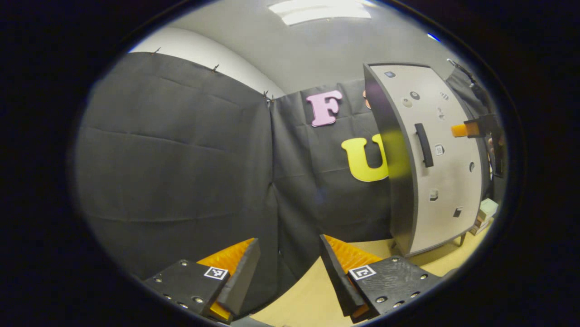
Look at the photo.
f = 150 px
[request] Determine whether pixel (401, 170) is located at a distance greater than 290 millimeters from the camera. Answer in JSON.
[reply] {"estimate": true}
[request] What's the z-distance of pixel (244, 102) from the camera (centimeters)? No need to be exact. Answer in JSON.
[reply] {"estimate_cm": 118}
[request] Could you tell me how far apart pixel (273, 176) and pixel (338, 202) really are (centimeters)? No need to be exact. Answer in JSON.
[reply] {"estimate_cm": 59}
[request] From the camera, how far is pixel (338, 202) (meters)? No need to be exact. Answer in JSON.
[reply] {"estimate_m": 0.93}
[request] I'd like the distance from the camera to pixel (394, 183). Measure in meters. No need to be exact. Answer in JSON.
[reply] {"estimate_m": 0.55}
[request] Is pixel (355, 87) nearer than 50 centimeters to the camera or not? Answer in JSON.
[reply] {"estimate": false}
